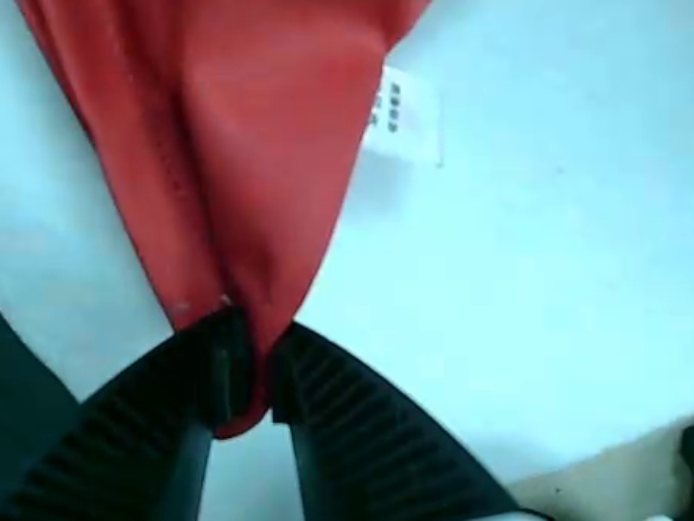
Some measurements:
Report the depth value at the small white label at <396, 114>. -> Somewhere near 5.1 in.
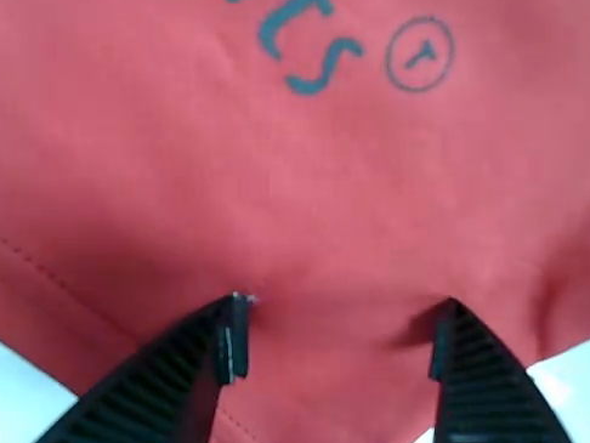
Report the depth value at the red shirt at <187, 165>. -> Somewhere near 4.0 in.
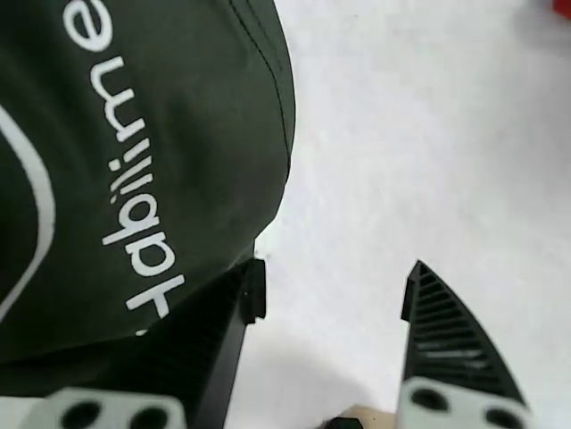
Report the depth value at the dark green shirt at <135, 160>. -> Somewhere near 4.5 in.
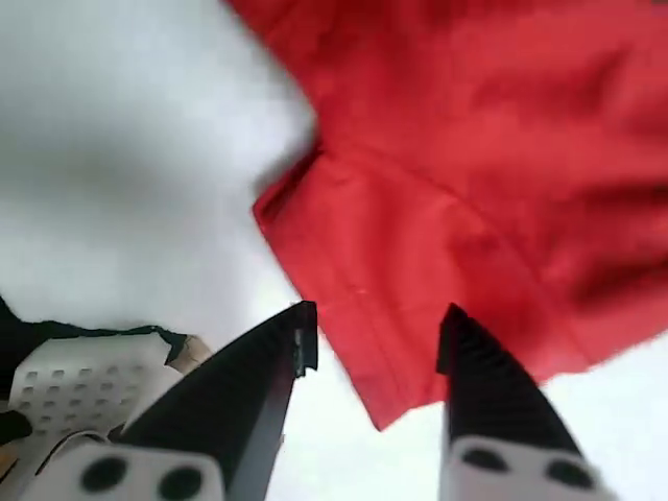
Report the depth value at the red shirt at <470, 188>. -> Somewhere near 6.6 in.
